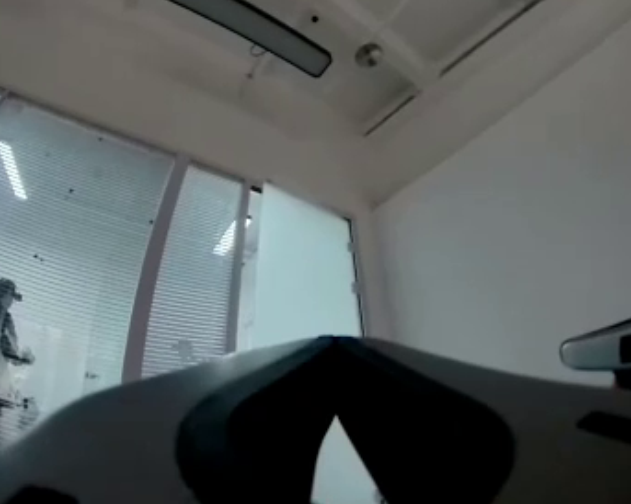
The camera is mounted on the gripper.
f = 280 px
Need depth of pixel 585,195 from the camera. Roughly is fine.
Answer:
1.1m
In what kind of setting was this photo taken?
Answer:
The photo was taken indoors, in a room with white walls and glass partitions.
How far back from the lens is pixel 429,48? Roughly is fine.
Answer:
2.0m
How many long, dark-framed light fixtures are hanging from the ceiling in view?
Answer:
There is one such light fixture in view.
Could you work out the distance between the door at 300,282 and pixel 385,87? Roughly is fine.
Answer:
2.2m
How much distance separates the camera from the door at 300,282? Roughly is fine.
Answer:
1.8m
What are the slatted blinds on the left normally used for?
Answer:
Controlling light and providing privacy.
